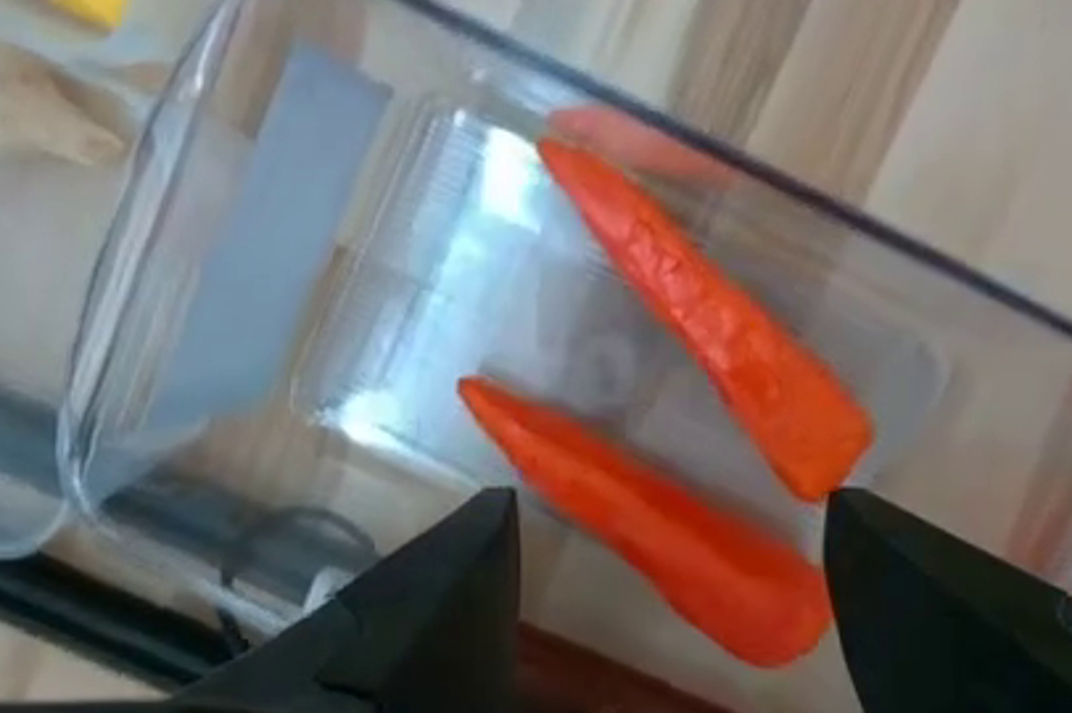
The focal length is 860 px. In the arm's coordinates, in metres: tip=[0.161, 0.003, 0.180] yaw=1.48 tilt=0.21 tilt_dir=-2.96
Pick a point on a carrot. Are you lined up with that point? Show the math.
Carrot: at (735, 582)
Going straight down, the gripper lands at: (657, 356)
Gap right in the picture ≈ 0.027 m
Gap up in the picture ≈ -0.074 m
Picture right, in the arm's axes = (cos(yaw), sin(yaw)) = (cos(1.48), sin(1.48)) = (0.091, 0.996)
Picture up, in the arm's axes = (-sin(yaw), cos(yaw)) = (-0.996, 0.091)
Move = gap right × picture right + gap up × picture up = 0.027 × (0.091, 0.996) + (-0.074) × (-0.996, 0.091) = (0.076, 0.020) m
New position = tip + move = (0.161, 0.003) + (0.076, 0.020) = (0.237, 0.023) m
Length of the move = √(0.076² + 0.020²) = 0.079 m
Lined up (within 0.02 m)? 0.079 ≥ 0.02, so no
